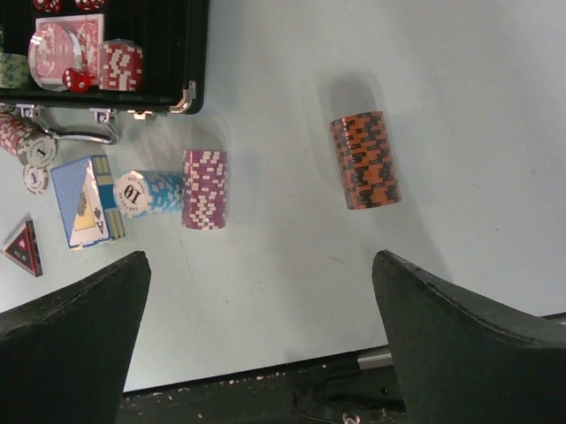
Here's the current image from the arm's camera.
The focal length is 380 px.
lens-to-point at <150, 344> distance ... 40.9 centimeters
lens-to-point at <549, 21> distance ... 25.6 centimeters
lens-to-point at <563, 23> distance ... 25.4 centimeters
